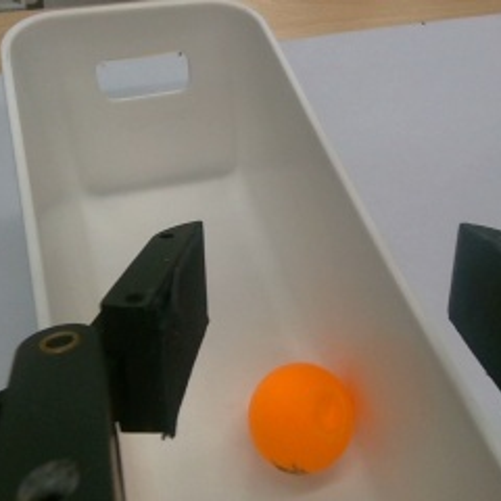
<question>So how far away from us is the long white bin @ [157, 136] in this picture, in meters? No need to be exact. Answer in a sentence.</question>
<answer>Looking through the camera, the long white bin @ [157, 136] is about 0.23 m away.</answer>
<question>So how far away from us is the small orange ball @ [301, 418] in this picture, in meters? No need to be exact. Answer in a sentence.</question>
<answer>Looking through the camera, the small orange ball @ [301, 418] is about 0.18 m away.</answer>
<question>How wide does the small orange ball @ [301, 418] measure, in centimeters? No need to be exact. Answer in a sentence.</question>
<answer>The breadth of the small orange ball @ [301, 418] is about 4 cm.</answer>
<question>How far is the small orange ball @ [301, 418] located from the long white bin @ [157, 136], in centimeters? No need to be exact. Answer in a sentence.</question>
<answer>The distance of the small orange ball @ [301, 418] from the long white bin @ [157, 136] is about 15 cm.</answer>
